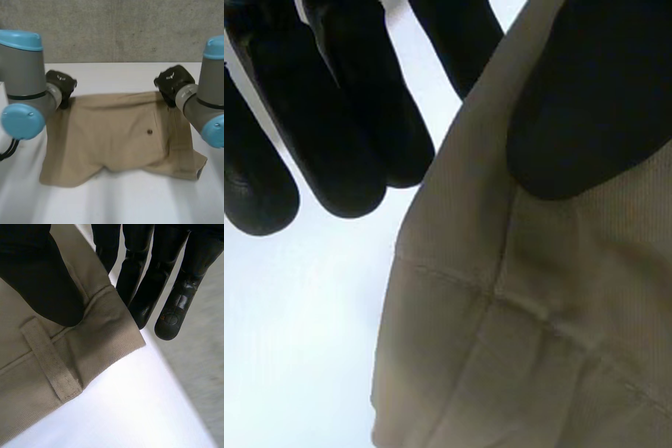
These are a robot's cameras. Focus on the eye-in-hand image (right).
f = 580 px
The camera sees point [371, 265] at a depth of 42.3 cm.
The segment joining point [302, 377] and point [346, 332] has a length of 4.2 cm.
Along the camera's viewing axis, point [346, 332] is 39.5 cm out.
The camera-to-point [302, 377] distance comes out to 38.6 cm.
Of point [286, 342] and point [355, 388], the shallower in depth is point [355, 388].
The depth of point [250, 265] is 51.4 cm.
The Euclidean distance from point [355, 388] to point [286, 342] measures 9.0 cm.
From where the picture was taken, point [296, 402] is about 37.2 cm away.
